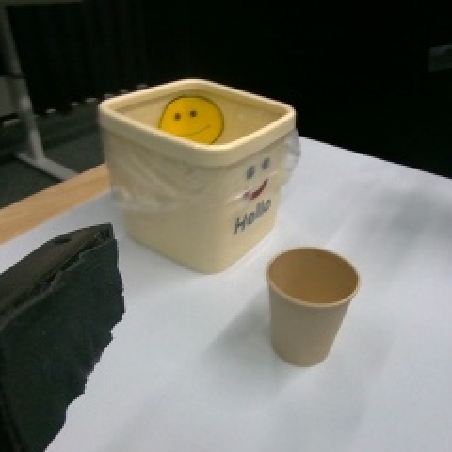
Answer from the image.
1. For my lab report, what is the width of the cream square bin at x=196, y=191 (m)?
Somewhere near 0.201 metres.
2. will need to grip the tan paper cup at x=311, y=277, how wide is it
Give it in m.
0.062 metres wide.
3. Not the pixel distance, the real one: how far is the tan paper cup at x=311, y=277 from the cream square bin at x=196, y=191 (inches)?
It's about 5.1 inches.
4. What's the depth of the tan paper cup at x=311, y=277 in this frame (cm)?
Depth: 36.8 centimetres.
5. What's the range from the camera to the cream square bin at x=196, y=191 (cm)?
Looks like 37.4 centimetres.
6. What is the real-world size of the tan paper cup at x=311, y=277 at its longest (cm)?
around 9.6 centimetres
